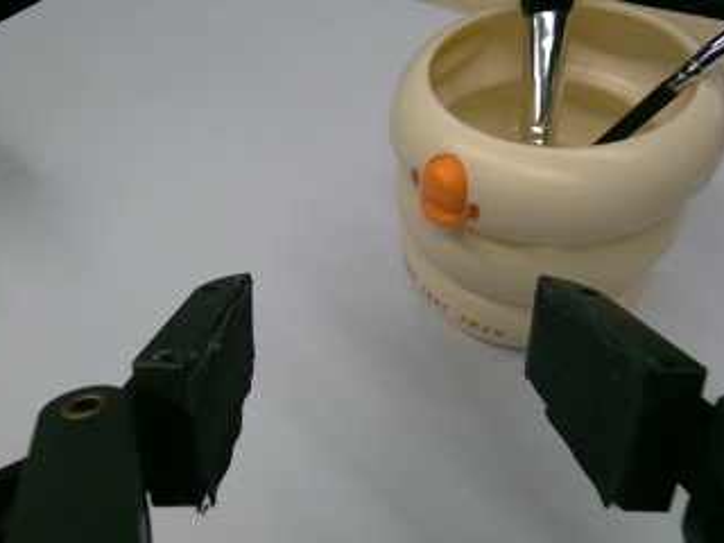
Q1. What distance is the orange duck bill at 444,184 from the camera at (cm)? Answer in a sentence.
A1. The depth of the orange duck bill at 444,184 is 14.2 cm.

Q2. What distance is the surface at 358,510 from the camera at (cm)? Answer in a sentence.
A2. The depth of the surface at 358,510 is 17.3 cm.

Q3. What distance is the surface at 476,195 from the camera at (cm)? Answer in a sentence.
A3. The depth of the surface at 476,195 is 14.0 cm.

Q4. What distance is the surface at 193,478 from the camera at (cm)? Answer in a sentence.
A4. The depth of the surface at 193,478 is 6.9 cm.

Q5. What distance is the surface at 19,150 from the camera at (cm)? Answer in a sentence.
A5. The depth of the surface at 19,150 is 34.4 cm.

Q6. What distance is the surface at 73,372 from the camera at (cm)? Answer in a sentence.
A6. The depth of the surface at 73,372 is 22.6 cm.

